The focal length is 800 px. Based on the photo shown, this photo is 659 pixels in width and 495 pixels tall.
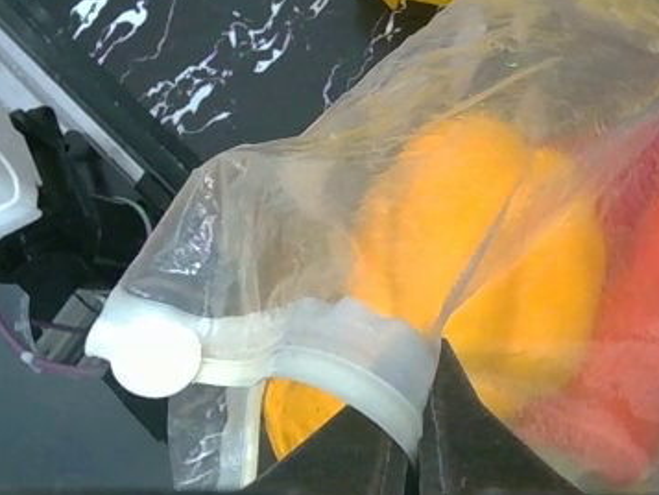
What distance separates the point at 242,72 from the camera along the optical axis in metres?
0.55

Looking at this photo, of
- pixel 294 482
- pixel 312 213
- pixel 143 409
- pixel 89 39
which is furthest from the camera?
pixel 89 39

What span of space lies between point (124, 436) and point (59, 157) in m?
0.20

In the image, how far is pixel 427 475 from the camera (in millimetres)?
83

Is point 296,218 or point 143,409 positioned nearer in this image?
point 296,218

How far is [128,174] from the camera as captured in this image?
58.3 centimetres

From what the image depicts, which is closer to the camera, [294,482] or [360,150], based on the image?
[294,482]

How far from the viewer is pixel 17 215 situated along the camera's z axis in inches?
16.42

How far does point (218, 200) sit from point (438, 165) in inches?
1.69

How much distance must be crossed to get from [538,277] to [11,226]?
0.33 meters

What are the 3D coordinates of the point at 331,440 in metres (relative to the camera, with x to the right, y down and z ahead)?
(0.000, 0.023, 0.095)

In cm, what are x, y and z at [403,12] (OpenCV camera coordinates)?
(4.7, -14.6, 49.7)

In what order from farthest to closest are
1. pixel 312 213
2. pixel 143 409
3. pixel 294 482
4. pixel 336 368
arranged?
1. pixel 143 409
2. pixel 312 213
3. pixel 336 368
4. pixel 294 482

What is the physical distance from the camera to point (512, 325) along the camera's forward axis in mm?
157

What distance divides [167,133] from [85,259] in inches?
5.22

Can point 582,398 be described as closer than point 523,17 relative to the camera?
Yes

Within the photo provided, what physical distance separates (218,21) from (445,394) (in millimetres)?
492

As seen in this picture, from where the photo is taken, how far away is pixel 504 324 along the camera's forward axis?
155mm

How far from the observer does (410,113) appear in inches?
6.81

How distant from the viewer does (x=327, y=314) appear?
0.387 feet

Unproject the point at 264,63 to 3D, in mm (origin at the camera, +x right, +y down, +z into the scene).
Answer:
(-41, -121, 539)

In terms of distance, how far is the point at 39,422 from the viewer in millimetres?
588

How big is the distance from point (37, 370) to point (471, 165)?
50.5 cm
